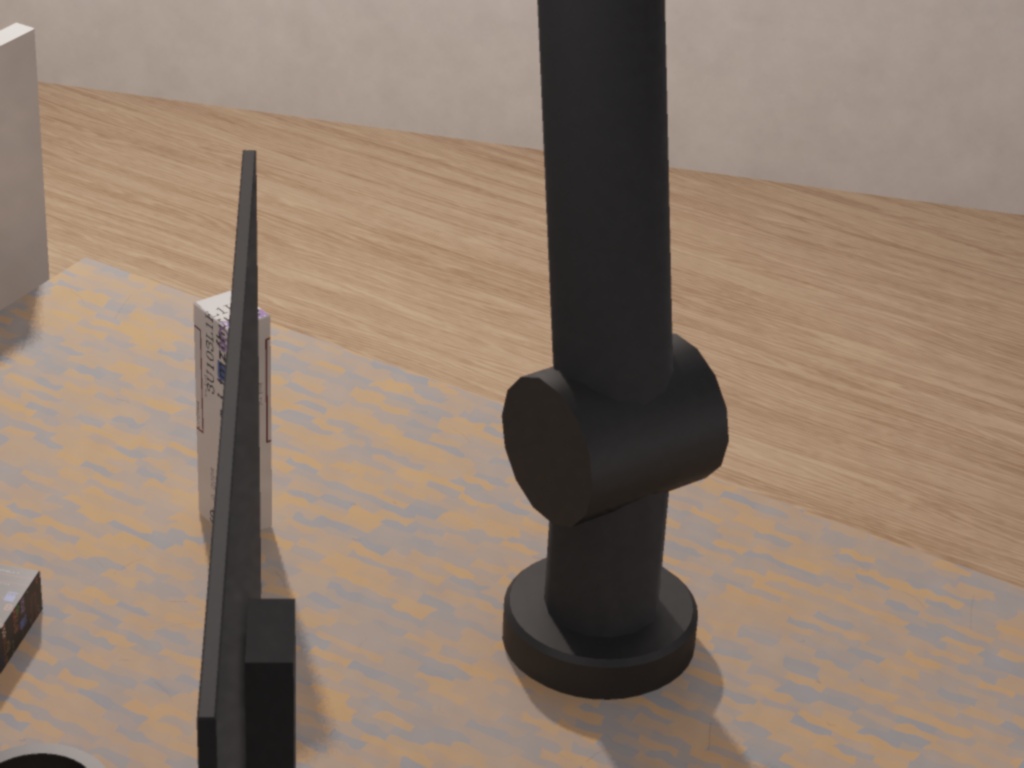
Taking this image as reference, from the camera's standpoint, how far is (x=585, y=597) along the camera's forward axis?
1.706 meters

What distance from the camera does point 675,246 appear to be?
378.3cm

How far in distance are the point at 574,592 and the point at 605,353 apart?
0.619 feet

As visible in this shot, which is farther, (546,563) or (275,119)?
(275,119)

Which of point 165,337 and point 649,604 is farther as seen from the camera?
point 165,337

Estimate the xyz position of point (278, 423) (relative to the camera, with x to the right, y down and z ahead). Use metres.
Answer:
(-0.186, 0.031, 1.997)

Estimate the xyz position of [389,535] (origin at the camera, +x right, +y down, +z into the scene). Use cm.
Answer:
(-9.1, 11.3, 187.3)

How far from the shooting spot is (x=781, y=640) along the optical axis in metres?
1.784

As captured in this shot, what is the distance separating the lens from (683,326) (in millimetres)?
3580

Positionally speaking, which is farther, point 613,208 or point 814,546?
point 814,546

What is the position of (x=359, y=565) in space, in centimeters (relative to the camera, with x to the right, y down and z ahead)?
(-11.2, 13.3, 183.9)

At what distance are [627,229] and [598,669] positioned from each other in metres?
0.315

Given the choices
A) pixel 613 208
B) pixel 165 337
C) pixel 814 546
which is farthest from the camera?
pixel 165 337

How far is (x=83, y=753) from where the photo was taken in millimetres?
1575

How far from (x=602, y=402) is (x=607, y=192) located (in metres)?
0.142

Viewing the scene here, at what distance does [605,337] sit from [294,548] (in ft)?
1.189

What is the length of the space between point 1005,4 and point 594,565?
2.279 meters

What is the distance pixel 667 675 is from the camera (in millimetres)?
1725

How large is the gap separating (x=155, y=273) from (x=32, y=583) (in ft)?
6.330

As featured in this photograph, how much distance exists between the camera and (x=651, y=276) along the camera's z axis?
5.256 feet

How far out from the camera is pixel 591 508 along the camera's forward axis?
1.628m

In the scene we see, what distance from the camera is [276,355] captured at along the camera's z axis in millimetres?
2085

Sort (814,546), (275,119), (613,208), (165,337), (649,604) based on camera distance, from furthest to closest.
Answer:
(275,119) → (165,337) → (814,546) → (649,604) → (613,208)
